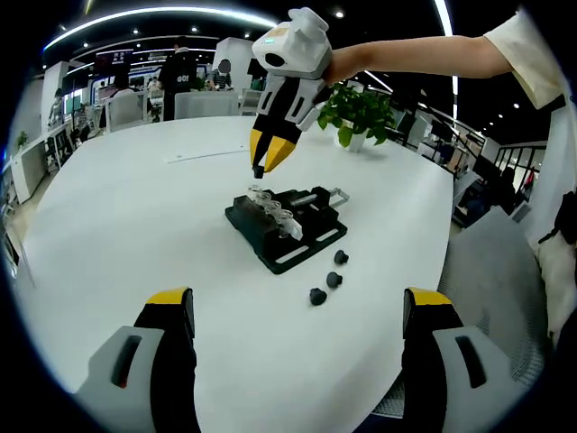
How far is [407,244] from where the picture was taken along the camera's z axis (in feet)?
1.022

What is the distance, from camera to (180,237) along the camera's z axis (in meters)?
0.222

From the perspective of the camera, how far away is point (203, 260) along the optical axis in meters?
0.204

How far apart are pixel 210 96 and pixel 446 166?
524.1cm

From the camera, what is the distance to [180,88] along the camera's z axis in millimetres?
1534

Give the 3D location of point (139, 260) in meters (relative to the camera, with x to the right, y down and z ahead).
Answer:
(-0.195, 0.064, 0.171)

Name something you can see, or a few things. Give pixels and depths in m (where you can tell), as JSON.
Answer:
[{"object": "potted plant", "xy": [361, 112], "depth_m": 0.666}, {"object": "vise", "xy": [302, 236]}]

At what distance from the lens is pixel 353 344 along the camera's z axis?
15.2cm

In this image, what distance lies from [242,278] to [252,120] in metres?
0.994

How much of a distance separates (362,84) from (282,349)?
648.4 centimetres

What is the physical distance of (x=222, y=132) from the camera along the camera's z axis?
67.6 centimetres

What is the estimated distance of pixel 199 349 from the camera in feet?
0.389

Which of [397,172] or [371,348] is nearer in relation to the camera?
[371,348]

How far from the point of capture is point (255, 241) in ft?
0.737

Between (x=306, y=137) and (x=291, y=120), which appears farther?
(x=306, y=137)

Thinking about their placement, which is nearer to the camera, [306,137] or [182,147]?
[182,147]

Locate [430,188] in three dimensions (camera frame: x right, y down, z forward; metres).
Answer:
(0.585, -0.092, 0.675)

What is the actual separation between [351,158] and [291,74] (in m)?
0.555
